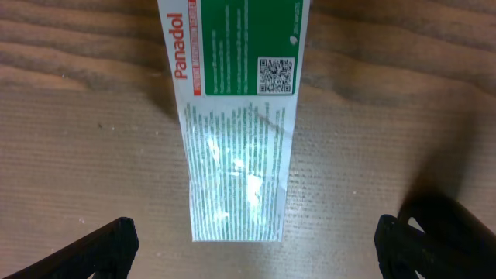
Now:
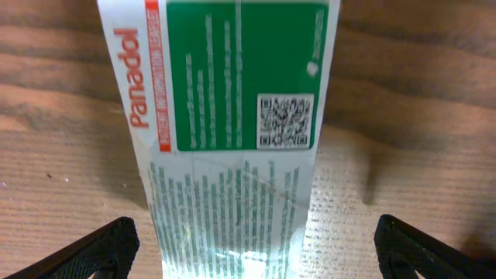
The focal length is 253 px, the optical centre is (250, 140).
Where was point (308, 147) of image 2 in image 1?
[291, 93]
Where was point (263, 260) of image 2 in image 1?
[261, 176]
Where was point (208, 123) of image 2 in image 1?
[225, 76]
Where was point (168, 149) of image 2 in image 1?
[199, 94]
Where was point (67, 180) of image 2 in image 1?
[113, 129]
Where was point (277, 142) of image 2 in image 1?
[270, 89]
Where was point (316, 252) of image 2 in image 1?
[302, 188]
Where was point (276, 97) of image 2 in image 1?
[270, 58]
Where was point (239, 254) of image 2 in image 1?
[245, 171]
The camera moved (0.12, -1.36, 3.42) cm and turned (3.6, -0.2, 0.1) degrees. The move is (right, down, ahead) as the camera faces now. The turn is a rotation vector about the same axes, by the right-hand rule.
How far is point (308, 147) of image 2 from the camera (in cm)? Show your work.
Same point in image 1: (291, 93)
Lens distortion: small
Corrected for the turn = (291, 93) rotated by (-3.6, 0.2, -0.1) degrees = (291, 109)
Shift in y = 109 - 147 = -38 px
Pixels from centre = 109 - 140 = -31 px
Depth = (focal length * move down - pixels from centre * move ahead) / shift = (253 * (-1.36) - (-31) * 3.42) / (-38) = (-344.08 - (-106.02)) / (-38) = -238.06 / (-38) = 6.3 cm
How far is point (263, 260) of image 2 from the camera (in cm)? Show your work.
Same point in image 1: (261, 176)
Lens distortion: small
Corrected for the turn = (261, 176) rotated by (-3.6, 0.2, -0.1) degrees = (262, 192)
Shift in y = 192 - 260 = -68 px
Pixels from centre = 192 - 140 = 52 px
Depth = (focal length * move down - pixels from centre * move ahead) / shift = (253 * (-1.36) - 52 * 3.42) / (-68) = (-344.08 - 177.84) / (-68) = -521.92 / (-68) = 7.7 cm
